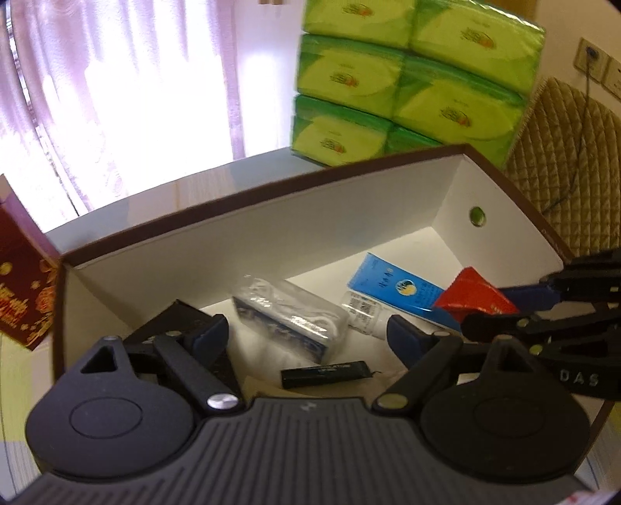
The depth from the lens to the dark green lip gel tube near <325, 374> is 8.3 inches.
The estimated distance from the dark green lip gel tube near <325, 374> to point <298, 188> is 5.5 inches.
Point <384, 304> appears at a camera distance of 10.1 inches.
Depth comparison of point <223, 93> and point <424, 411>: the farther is point <223, 93>.
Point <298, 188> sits 7.5 inches from the camera.
